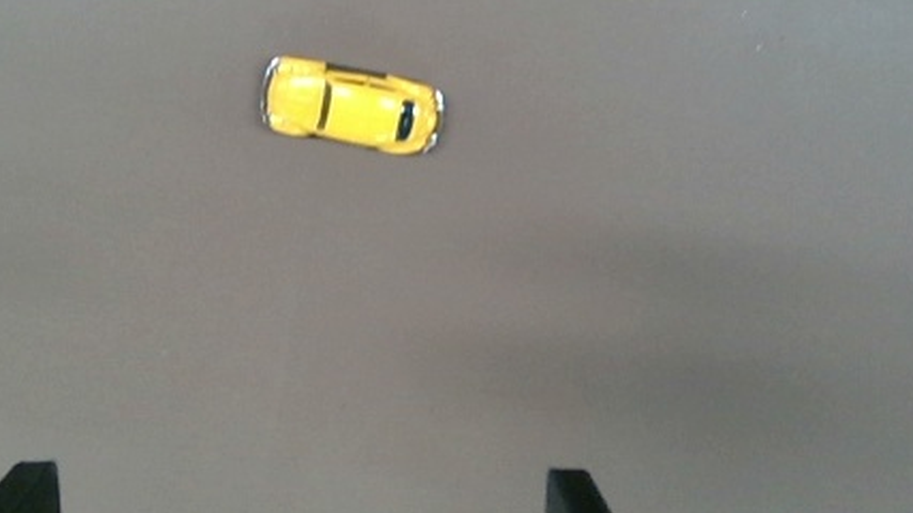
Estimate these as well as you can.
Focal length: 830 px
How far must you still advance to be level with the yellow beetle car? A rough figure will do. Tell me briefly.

Estimated 35 cm.

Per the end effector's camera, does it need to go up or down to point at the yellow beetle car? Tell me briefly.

Move up in the image.

